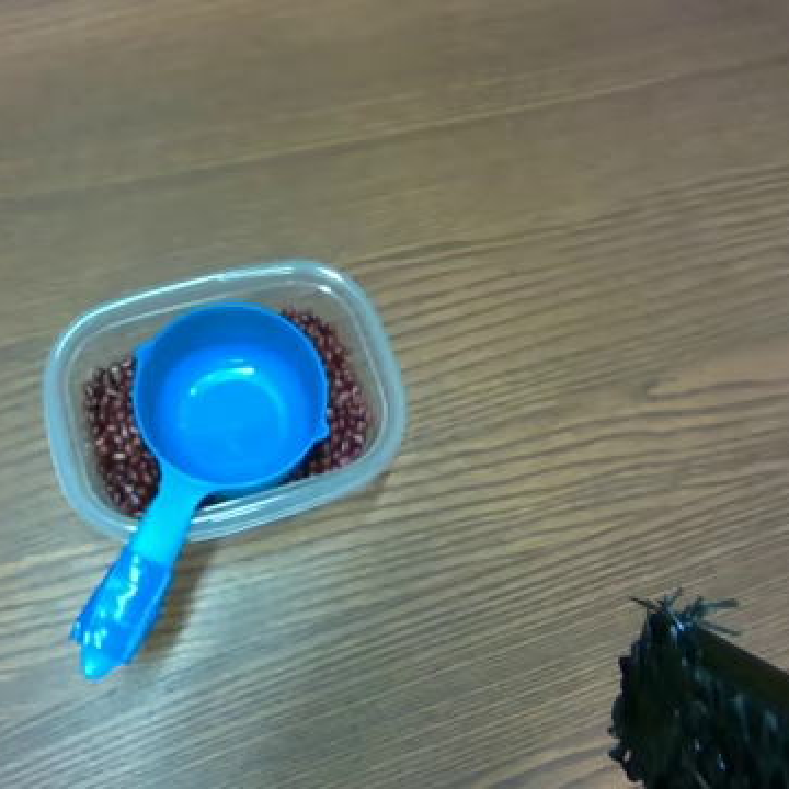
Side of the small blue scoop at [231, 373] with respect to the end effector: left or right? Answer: left
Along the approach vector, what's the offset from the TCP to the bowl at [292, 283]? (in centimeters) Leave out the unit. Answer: 26.8
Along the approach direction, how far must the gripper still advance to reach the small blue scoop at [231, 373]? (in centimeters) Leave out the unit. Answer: 26.4
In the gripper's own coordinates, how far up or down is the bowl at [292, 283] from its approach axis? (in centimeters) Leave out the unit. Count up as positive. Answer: -2.6
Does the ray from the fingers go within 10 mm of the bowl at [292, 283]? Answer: No
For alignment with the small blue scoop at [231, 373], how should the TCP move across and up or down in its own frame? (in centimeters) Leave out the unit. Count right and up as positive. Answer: -3.2, -7.2
